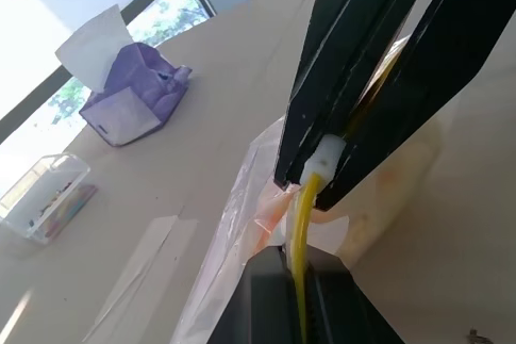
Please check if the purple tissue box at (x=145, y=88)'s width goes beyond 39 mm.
yes
